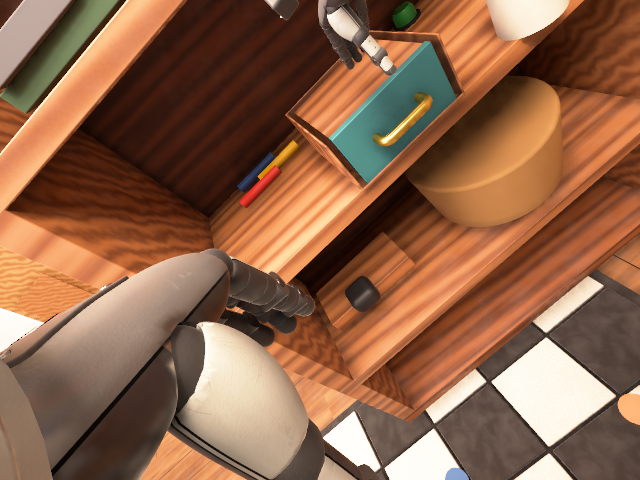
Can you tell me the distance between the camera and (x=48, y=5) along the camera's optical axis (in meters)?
0.378

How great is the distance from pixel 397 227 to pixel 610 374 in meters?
0.669

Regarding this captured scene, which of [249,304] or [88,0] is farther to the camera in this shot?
[88,0]

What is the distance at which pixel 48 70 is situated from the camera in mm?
417

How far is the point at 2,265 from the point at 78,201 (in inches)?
81.60

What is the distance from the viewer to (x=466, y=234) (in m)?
0.884

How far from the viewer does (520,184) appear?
71.6 centimetres

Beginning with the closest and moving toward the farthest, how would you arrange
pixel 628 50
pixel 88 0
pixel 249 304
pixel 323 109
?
pixel 249 304 → pixel 88 0 → pixel 323 109 → pixel 628 50

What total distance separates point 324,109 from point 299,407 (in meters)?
0.558

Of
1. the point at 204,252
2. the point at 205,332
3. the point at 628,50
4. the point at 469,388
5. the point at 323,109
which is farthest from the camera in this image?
the point at 469,388

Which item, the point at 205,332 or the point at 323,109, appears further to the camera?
the point at 323,109

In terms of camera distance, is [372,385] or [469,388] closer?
[372,385]

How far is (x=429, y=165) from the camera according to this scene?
2.716 feet

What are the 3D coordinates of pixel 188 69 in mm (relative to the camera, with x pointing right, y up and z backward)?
(-286, 371, -730)

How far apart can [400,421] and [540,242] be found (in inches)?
29.93

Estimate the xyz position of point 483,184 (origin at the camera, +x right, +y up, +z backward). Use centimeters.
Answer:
(34.4, 11.7, -70.6)

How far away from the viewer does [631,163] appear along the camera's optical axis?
3.144ft

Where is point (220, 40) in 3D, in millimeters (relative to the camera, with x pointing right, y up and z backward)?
(-215, 430, -723)

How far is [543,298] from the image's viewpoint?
1.019 metres

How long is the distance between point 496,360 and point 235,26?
45.80 inches

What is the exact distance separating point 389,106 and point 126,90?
1.862 ft

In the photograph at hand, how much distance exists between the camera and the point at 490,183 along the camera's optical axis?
2.300 ft

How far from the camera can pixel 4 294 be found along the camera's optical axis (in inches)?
80.58
